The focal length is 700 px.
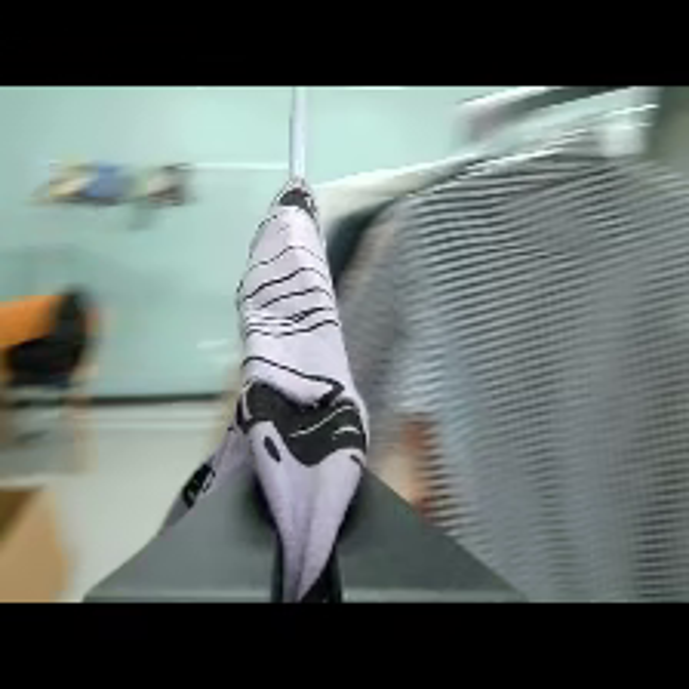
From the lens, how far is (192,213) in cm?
195.7

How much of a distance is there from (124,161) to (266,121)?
1.309 feet

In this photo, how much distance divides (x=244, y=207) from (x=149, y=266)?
31.4 cm

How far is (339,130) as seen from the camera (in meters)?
1.900

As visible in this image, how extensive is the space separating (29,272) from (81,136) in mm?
394

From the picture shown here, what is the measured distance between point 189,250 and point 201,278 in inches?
3.31

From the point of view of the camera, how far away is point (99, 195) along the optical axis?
1.920 m

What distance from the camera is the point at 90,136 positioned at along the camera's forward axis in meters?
1.891

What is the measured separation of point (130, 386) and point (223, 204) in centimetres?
58.2

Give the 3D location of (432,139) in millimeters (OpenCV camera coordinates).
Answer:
(365, -661, 1930)

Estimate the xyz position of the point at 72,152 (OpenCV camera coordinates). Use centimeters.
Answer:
(-60.7, -61.5, 189.5)

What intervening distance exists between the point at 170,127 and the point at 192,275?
15.66 inches

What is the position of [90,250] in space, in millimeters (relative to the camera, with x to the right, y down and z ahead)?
(-576, -362, 1955)

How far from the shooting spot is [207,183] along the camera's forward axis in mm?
1942

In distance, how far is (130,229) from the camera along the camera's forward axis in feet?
6.401

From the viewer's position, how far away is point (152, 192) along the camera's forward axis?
1.933m

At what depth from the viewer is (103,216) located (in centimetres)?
193.7

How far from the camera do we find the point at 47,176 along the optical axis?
6.262 ft
